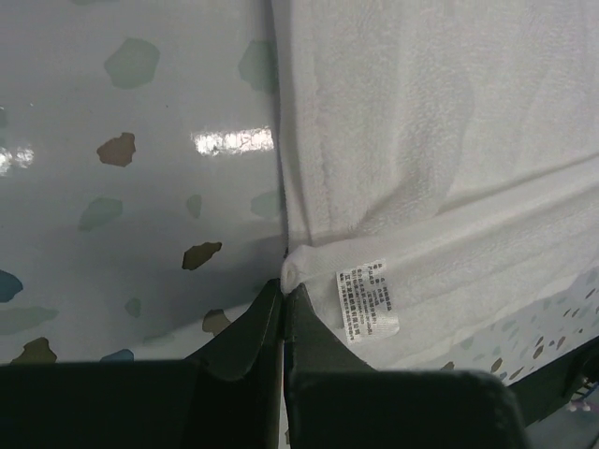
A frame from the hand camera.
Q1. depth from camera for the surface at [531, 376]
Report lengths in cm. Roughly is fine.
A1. 38 centimeters

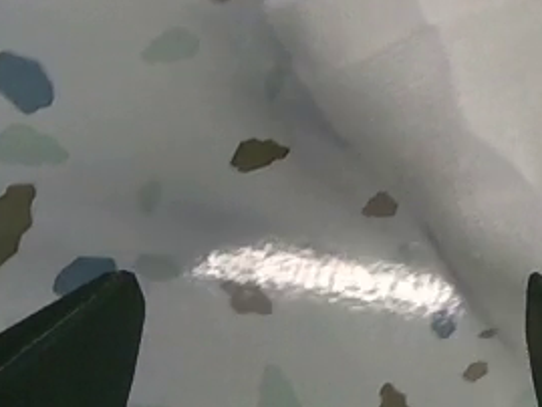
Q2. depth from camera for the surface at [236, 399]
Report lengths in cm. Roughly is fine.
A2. 22 centimeters

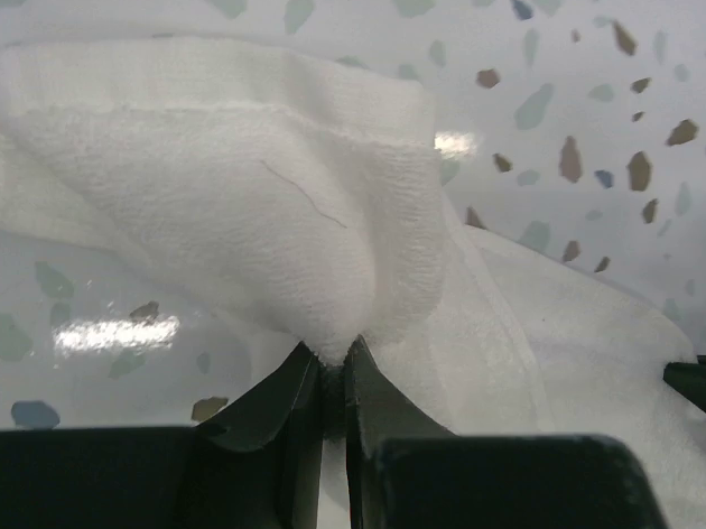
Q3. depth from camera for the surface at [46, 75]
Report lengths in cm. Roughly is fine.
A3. 13 centimeters

